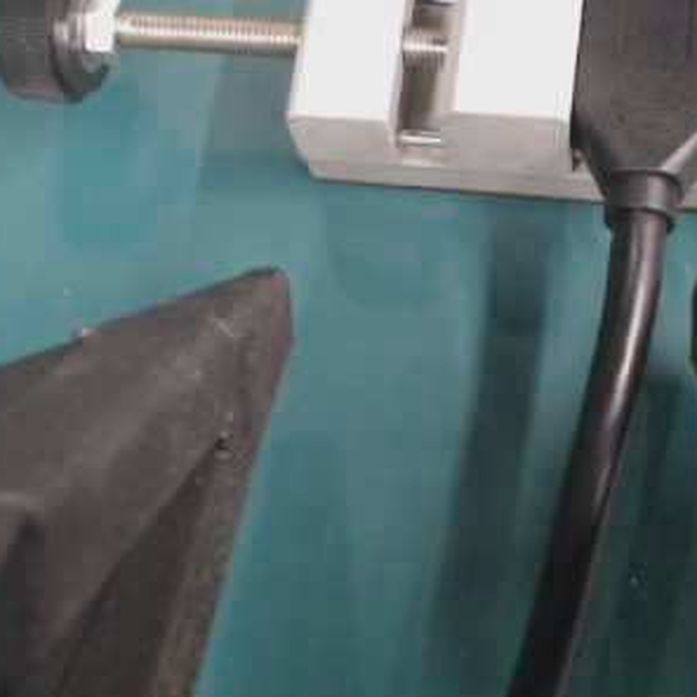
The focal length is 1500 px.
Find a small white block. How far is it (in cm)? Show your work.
Pixel: (347, 81)
Opposite edges: (302, 44), (400, 56)
Apparent size = √((400 - 302)² + (56 - 44)²) = 99 px
True size ≈ 1.2 cm
Distance = focal length · true size / apparent size = 1500 · 1.2 / 99 = 18.2 cm
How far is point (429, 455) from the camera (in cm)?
17.3
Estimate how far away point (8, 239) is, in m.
0.188
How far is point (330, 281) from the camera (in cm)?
18.3
